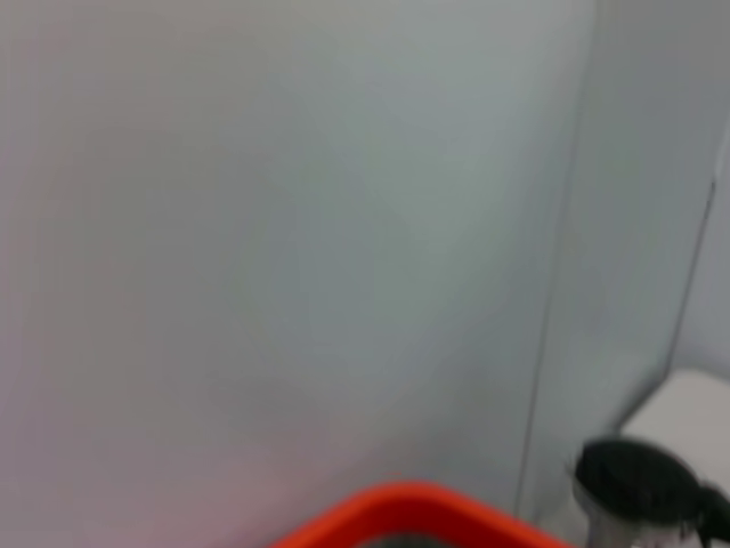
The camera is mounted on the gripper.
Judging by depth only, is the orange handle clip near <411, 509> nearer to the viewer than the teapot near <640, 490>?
yes
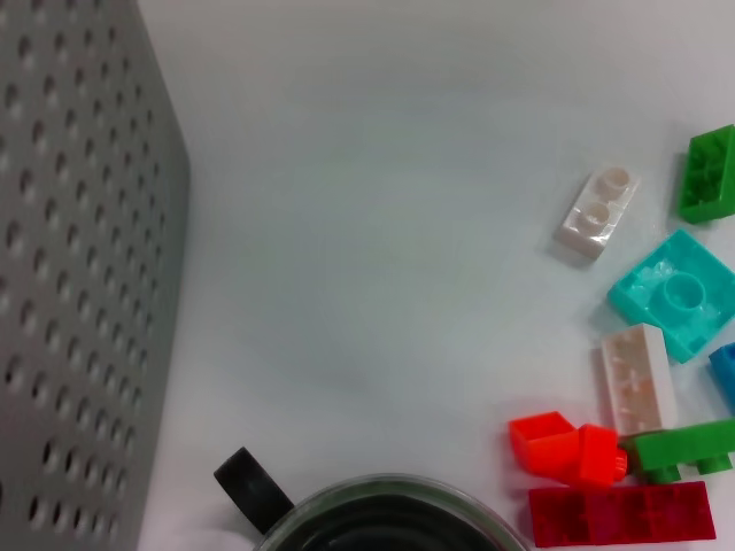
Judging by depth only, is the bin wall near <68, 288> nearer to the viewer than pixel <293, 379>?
yes
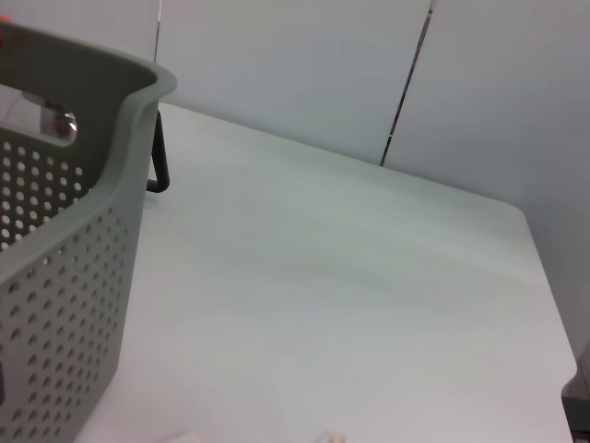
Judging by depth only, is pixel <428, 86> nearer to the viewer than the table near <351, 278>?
no
